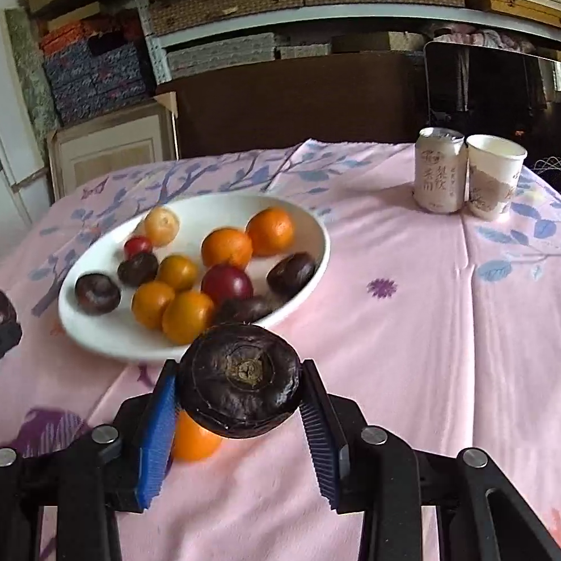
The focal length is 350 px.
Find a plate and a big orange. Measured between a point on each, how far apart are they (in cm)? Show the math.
Plate: at (114, 333), depth ~ 28.3 cm
Big orange: at (227, 246), depth ~ 29.8 cm
Offset in the image plane ~ 12.2 cm
Depth offset = 29.8 - 28.3 = 1.5 cm
Total distance = sqrt(offset in the image plane**2 + depth offset**2) = sqrt(12.2**2 + 1.5**2) = 12.3 cm
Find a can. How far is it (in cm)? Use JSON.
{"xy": [438, 190], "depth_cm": 33.8}
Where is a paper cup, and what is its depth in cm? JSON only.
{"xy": [495, 159], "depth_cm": 27.3}
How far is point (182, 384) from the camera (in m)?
0.106
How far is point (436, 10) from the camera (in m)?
0.716
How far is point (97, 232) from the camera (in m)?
0.481
